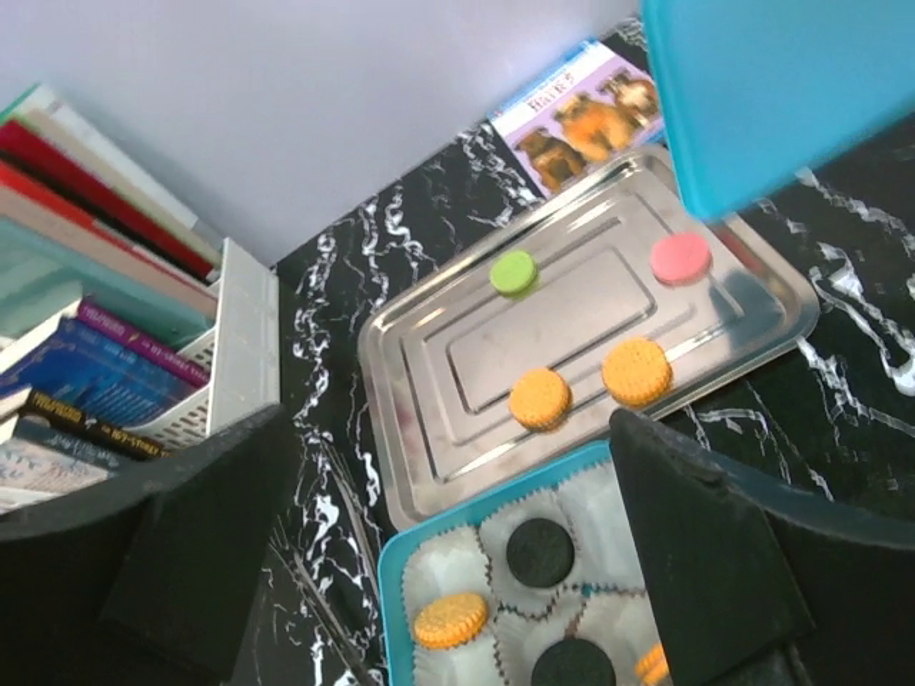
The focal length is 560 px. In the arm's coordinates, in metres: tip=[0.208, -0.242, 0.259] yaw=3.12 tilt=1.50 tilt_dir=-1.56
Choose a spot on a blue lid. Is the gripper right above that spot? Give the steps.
Blue lid: at (774, 85)
Going straight down, the gripper lands at: (665, 600)
Offset right in the picture ≈ 0.132 m
Offset up in the picture ≈ 0.198 m
Picture right, in the arm's axes = (cos(yaw), sin(yaw)) = (cos(3.12), sin(3.12)) = (-1.000, 0.022)
Picture up, in the arm's axes = (-sin(yaw), cos(yaw)) = (-0.022, -1.000)
Move = offset right * picture right + offset up * picture up = 0.132 * (-1.000, 0.022) + 0.198 * (-0.022, -1.000) = (-0.136, -0.195) m
New position = tip + move = (0.208, -0.242) + (-0.136, -0.195) = (0.072, -0.437) m
Distance to move = sqrt((-0.136)^2 + (-0.195)^2) = 0.238 m
Lined up (within 0.02 m)? 0.238 >= 0.02, so no
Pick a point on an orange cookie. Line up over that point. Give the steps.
Orange cookie: at (636, 372)
Going straight down, the gripper lands at: (665, 600)
Offset right in the picture ≈ 0.014 m, ignoring height (the point only appears left of the landing spot because of the viewpoint)
Offset up in the picture ≈ 0.148 m
Picture right, in the arm's axes = (cos(yaw), sin(yaw)) = (cos(3.12), sin(3.12)) = (-1.000, 0.022)
Picture up, in the arm's axes = (-sin(yaw), cos(yaw)) = (-0.022, -1.000)
Move = offset right * picture right + offset up * picture up = 0.014 * (-1.000, 0.022) + 0.148 * (-0.022, -1.000) = (-0.017, -0.148) m
New position = tip + move = (0.208, -0.242) + (-0.017, -0.148) = (0.191, -0.390) m
Distance to move = sqrt((-0.017)^2 + (-0.148)^2) = 0.149 m
Already lined up (within 0.02 m)? 0.149 >= 0.02, so no
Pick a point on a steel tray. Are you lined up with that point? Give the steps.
Steel tray: at (446, 349)
Going straight down, the gripper lands at: (665, 600)
Offset right in the picture ≈ -0.152 m
Offset up in the picture ≈ 0.235 m
Picture right, in the arm's axes = (cos(yaw), sin(yaw)) = (cos(3.12), sin(3.12)) = (-1.000, 0.022)
Picture up, in the arm's axes = (-sin(yaw), cos(yaw)) = (-0.022, -1.000)
Move = offset right * picture right + offset up * picture up = -0.152 * (-1.000, 0.022) + 0.235 * (-0.022, -1.000) = (0.147, -0.238) m
New position = tip + move = (0.208, -0.242) + (0.147, -0.238) = (0.355, -0.480) m
Distance to move = sqrt(0.147^2 + (-0.238)^2) = 0.280 m
Lined up (within 0.02 m)? 0.280 >= 0.02, so no
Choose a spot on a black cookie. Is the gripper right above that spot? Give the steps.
Black cookie: at (541, 550)
Going straight down, the gripper lands at: (665, 600)
Offset right in the picture ≈ -0.070 m
Offset up in the picture ≈ 0.035 m
Picture right, in the arm's axes = (cos(yaw), sin(yaw)) = (cos(3.12), sin(3.12)) = (-1.000, 0.022)
Picture up, in the arm's axes = (-sin(yaw), cos(yaw)) = (-0.022, -1.000)
Move = offset right * picture right + offset up * picture up = -0.070 * (-1.000, 0.022) + 0.035 * (-0.022, -1.000) = (0.069, -0.037) m
New position = tip + move = (0.208, -0.242) + (0.069, -0.037) = (0.277, -0.279) m
Distance to move = sqrt(0.069^2 + (-0.037)^2) = 0.078 m
Lined up (within 0.02 m)? 0.078 >= 0.02, so no
